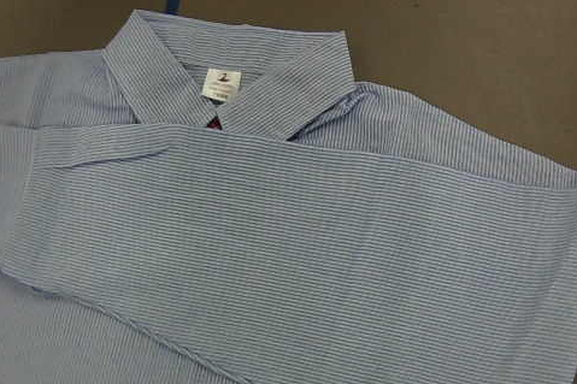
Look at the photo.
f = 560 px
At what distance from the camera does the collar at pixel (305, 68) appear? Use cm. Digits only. 40.2
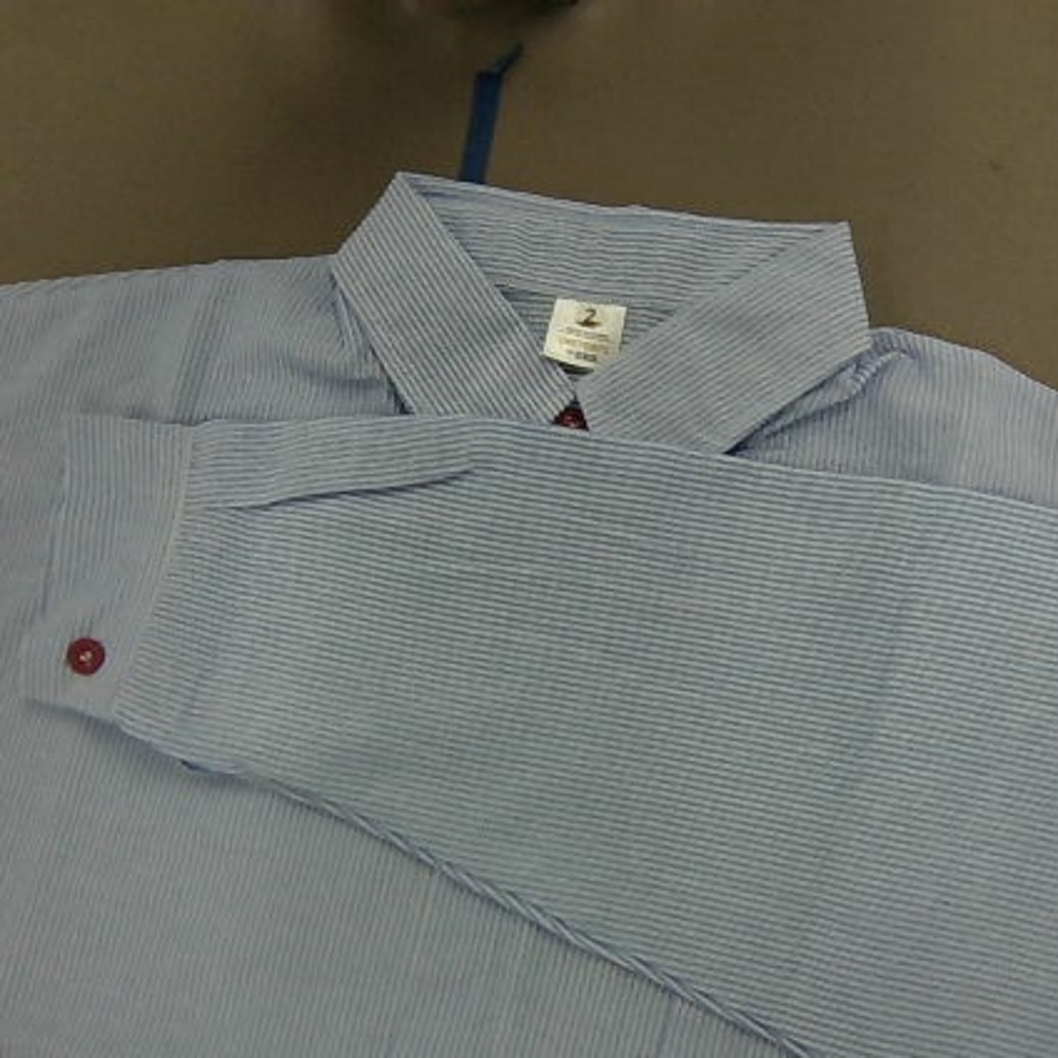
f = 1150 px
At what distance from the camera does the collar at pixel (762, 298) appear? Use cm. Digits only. 39.3
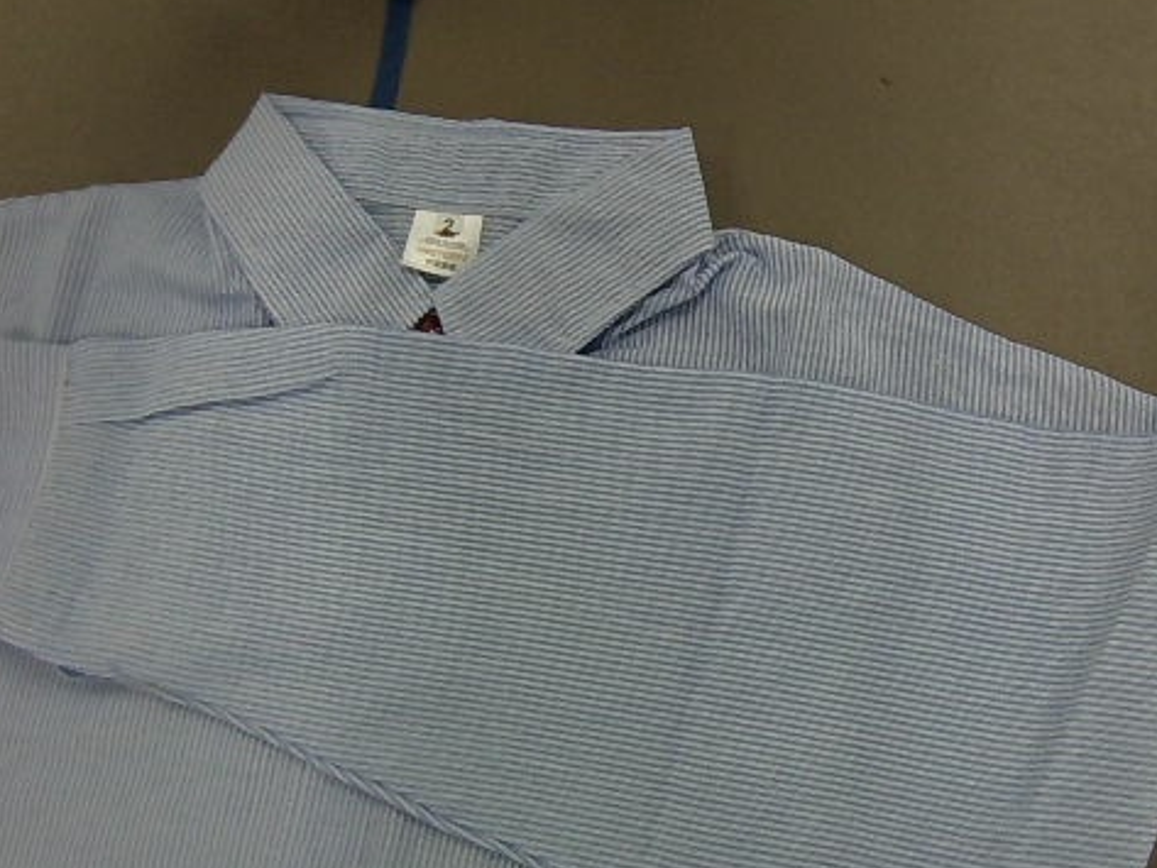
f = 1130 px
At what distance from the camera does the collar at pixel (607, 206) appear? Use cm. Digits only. 39.8
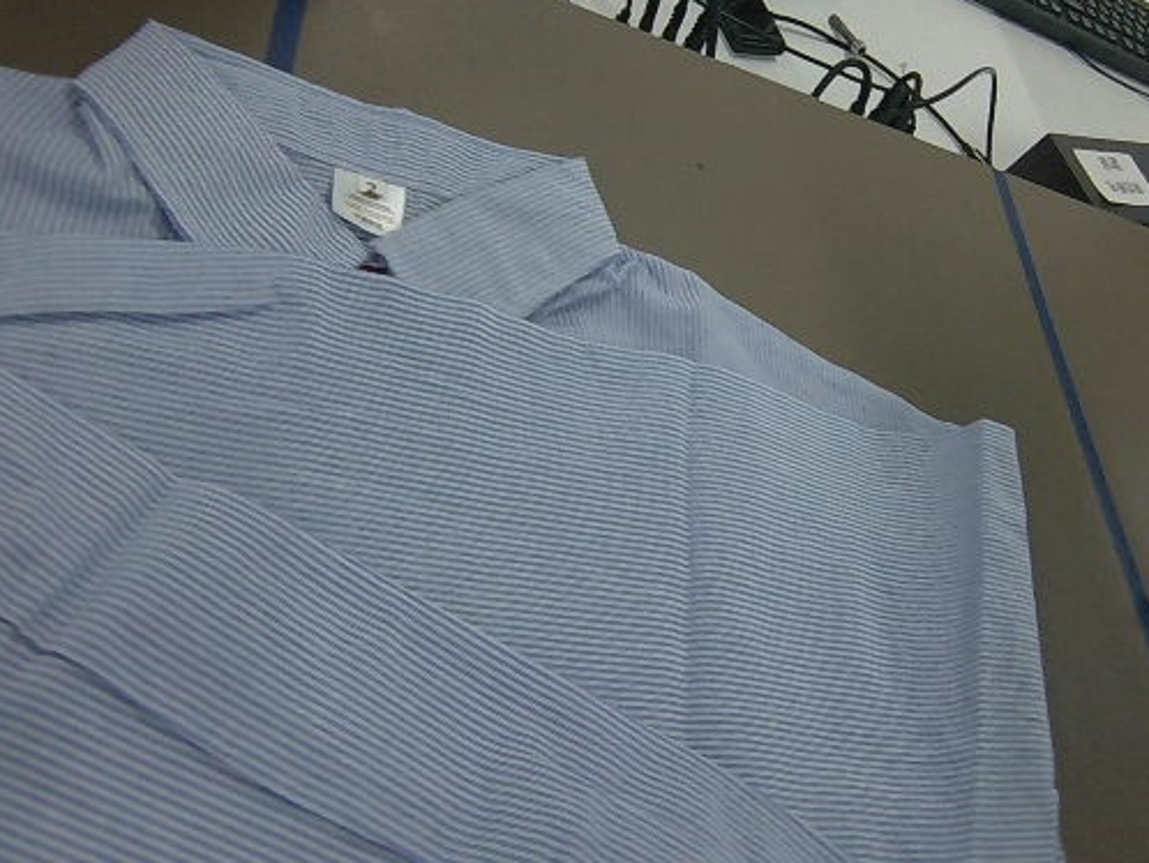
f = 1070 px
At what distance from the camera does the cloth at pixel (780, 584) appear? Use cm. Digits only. 38.4
